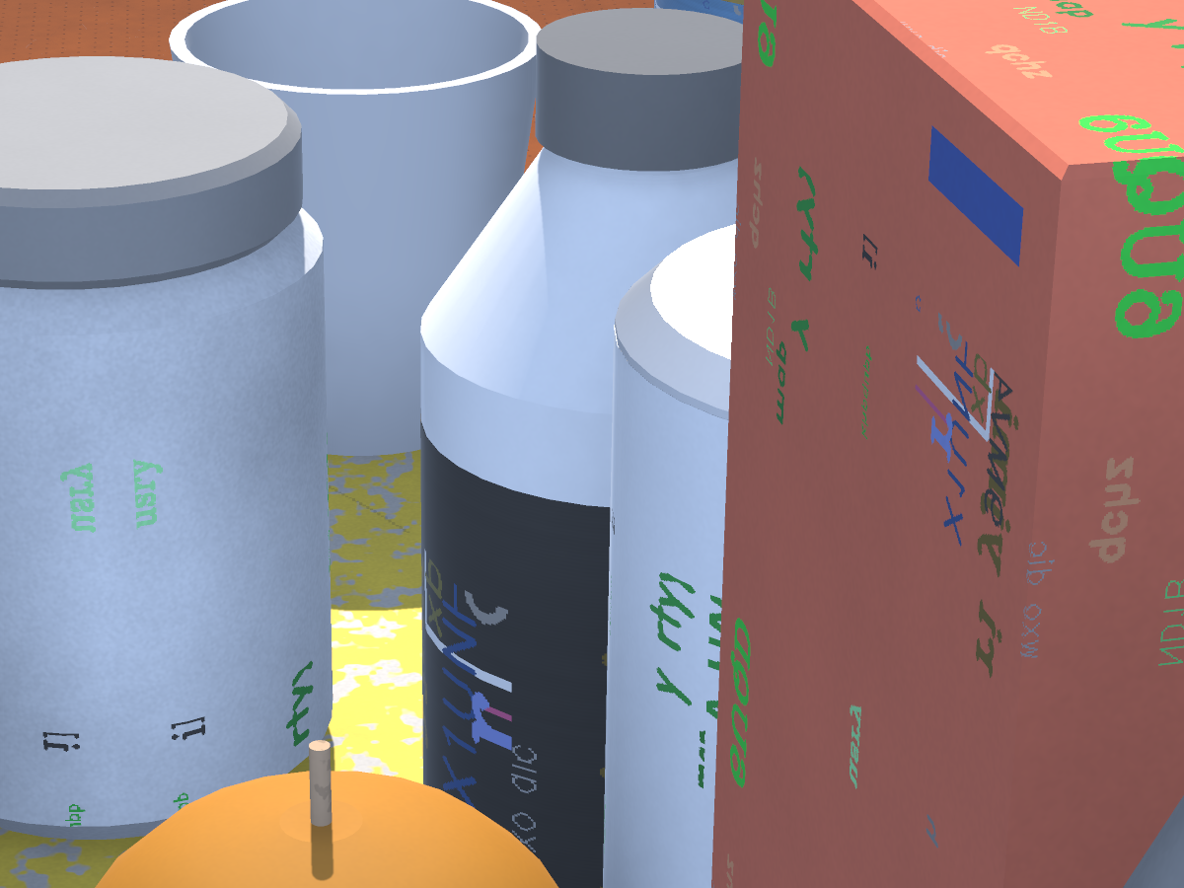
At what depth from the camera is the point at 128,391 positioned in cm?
44.6

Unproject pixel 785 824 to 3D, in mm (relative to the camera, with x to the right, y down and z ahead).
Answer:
(18, 35, 291)

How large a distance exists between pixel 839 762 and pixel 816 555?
0.060ft

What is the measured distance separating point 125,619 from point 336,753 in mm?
59

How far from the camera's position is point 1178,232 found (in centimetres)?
21.7

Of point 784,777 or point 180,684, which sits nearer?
point 784,777

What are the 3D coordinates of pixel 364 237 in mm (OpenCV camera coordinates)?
(-43, -39, 586)

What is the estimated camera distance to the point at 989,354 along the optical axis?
0.229 meters

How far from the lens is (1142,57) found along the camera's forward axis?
236 mm

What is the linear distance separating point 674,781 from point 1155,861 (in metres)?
0.166

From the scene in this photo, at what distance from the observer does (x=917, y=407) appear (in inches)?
9.65

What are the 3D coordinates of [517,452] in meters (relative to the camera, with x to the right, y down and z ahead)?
(-0.010, 0.001, 0.410)

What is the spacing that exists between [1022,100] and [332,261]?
1.221 ft

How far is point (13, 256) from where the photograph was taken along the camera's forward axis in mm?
439

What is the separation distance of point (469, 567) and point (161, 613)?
2.42 inches

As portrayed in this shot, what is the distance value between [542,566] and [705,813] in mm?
61

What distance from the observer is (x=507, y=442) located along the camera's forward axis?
41.0 centimetres

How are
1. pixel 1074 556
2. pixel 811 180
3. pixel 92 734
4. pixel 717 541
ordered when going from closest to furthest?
pixel 1074 556 → pixel 811 180 → pixel 717 541 → pixel 92 734

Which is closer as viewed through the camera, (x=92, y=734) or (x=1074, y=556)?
(x=1074, y=556)

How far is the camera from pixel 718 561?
1.145 ft

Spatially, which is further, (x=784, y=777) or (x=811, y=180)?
(x=784, y=777)

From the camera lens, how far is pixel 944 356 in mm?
238

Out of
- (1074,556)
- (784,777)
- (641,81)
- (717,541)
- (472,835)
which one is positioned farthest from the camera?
(641,81)
